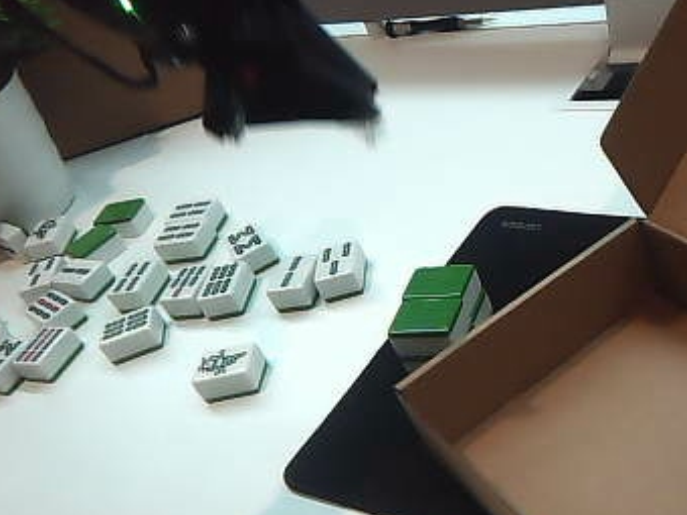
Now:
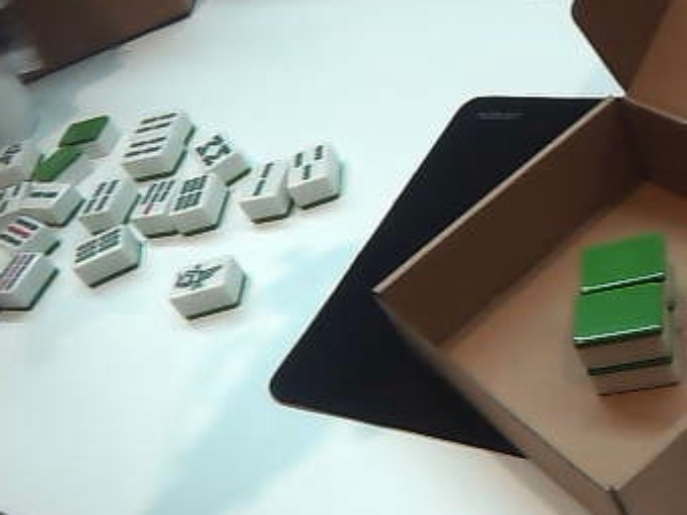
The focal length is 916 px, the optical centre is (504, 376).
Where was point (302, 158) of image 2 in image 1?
[330, 253]
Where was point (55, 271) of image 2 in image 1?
[81, 346]
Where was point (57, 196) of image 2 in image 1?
[89, 273]
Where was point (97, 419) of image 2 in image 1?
[111, 496]
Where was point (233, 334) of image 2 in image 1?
[251, 420]
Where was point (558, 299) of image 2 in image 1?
[572, 408]
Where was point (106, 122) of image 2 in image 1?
[141, 204]
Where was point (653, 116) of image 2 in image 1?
[672, 240]
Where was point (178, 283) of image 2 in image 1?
[202, 367]
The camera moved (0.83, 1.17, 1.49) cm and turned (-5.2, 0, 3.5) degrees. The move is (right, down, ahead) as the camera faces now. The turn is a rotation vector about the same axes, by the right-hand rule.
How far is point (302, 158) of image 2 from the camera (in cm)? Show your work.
Match in image 1: (330, 253)
Lens distortion: small
Without the rotation = (330, 253) rotated by (5.2, 0, -3.5) degrees = (317, 178)
Disparity in y = 178 - 158 = 20 px
Pixels from centre = 178 - 376 = -198 px
Depth = (focal length * move down - pixels from centre * move ahead) / disparity = (916 * 1.17 - (-198) * 1.49) / 20 = (1071.72 - (-295.02)) / 20 = 1366.74 / 20 = 68.3 cm
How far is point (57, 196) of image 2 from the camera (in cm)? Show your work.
Match in image 1: (89, 273)
Lens distortion: small
Without the rotation = (89, 273) rotated by (5.2, 0, -3.5) degrees = (75, 214)
Disparity in x = 75 - 57 = 18 px
Pixels from centre = 75 - 504 = -429 px
Depth = (focal length * move right - pixels from centre * move ahead) / disparity = (916 * 0.83 - (-429) * 1.49) / 18 = (760.28 - (-639.21)) / 18 = 1399.49 / 18 = 77.7 cm
